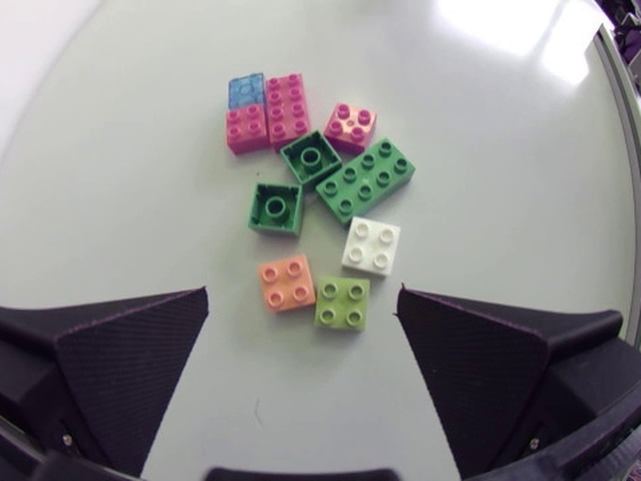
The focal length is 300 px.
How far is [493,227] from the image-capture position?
0.20 metres

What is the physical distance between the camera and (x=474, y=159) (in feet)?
0.69

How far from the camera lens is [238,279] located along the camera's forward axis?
0.21m

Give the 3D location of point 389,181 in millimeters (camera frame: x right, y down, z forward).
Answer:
(45, -38, 190)

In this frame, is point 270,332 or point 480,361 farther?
point 270,332

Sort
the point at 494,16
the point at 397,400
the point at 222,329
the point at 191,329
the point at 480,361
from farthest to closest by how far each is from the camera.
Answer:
the point at 494,16 → the point at 222,329 → the point at 397,400 → the point at 191,329 → the point at 480,361

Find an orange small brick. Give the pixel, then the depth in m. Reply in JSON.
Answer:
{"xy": [285, 283], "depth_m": 0.187}

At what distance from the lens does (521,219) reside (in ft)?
0.65

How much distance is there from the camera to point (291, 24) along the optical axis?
258 mm

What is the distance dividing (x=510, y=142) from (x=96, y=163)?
39.8cm

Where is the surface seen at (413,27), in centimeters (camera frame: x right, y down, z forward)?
(10.0, -21.4, 24.4)

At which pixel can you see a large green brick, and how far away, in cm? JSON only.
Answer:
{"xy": [365, 179], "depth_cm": 19.6}

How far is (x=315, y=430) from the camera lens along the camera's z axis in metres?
0.18

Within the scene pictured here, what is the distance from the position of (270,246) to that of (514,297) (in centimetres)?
18.4

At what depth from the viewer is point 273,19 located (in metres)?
0.26

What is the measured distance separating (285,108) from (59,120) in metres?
0.34

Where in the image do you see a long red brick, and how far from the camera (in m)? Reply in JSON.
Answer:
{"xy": [285, 108], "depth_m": 0.213}

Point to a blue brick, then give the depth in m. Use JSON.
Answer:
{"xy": [246, 91], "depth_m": 0.222}

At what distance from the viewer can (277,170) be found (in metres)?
0.22

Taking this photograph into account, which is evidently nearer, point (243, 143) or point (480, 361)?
point (480, 361)

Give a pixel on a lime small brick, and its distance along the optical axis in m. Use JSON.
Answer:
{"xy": [343, 303], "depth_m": 0.181}

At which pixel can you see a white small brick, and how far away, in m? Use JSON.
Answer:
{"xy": [371, 246], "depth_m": 0.186}

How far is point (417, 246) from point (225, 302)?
140mm
